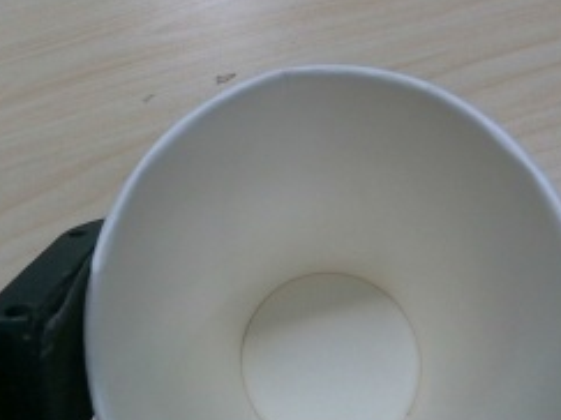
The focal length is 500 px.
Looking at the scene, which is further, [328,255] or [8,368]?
[328,255]

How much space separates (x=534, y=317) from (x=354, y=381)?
0.071 metres

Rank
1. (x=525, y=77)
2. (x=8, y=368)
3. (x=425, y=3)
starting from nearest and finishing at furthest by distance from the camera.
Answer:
(x=8, y=368)
(x=525, y=77)
(x=425, y=3)

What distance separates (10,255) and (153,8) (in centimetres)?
12.8

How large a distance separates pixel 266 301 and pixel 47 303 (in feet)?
0.317

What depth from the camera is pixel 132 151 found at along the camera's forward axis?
198mm

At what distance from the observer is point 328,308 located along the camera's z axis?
15.6 cm

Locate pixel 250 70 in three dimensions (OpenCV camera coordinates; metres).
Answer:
(-0.013, -0.059, 0.210)

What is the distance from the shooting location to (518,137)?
0.186m

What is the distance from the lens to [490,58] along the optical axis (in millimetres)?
202

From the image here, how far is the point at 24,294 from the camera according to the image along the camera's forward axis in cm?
6.9

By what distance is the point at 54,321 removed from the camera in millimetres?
66

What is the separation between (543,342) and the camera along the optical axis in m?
0.076

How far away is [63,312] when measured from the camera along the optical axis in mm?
68

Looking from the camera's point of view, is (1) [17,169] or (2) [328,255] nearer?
(2) [328,255]

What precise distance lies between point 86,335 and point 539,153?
0.168 m

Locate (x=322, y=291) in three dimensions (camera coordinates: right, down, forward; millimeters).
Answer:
(13, 26, 159)

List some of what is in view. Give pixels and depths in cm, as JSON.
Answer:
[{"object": "white paper cup", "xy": [335, 280], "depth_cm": 16.0}]
